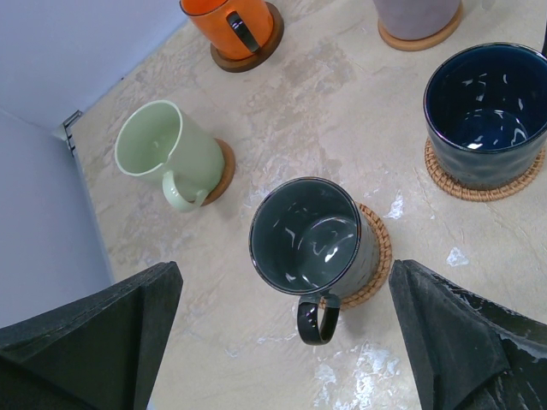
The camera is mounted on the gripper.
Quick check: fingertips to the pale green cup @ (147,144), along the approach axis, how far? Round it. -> 25 cm or so.
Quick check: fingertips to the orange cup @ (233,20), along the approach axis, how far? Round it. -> 34 cm or so.
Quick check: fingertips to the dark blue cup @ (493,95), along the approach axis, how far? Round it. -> 19 cm or so.
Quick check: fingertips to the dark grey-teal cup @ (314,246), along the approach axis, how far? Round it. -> 13 cm or so.
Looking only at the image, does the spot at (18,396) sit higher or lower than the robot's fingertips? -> In the image, the spot at (18,396) appears lower than the robot's fingertips.
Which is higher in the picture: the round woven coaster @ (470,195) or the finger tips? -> The round woven coaster @ (470,195) is higher in the picture.
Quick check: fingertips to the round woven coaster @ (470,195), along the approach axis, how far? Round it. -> 14 cm or so.
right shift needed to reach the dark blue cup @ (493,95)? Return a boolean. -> true
